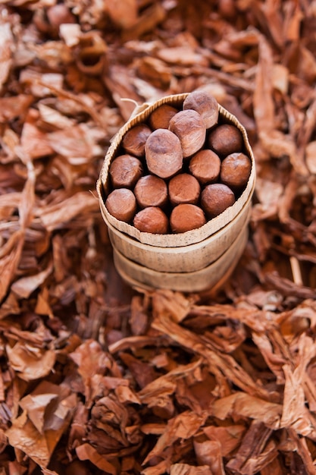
The camera sees the dry leaf fragment near (248,409) at a depth of 0.400 meters.
The nearer to the camera, of the brown cigar near (163,153) and the spot at pixel (234,341), is the brown cigar near (163,153).
Given the cigar near (186,218) and the spot at pixel (49,178), the farther one from the lens is the spot at pixel (49,178).
The straight-line distance between the woven palm leaf wrapper near (183,248) and the cigar near (186,218) is 0.016 meters.
The real-world distance between the dry leaf fragment near (248,409) and the brown cigar near (163,153) is approximately 0.155 meters.
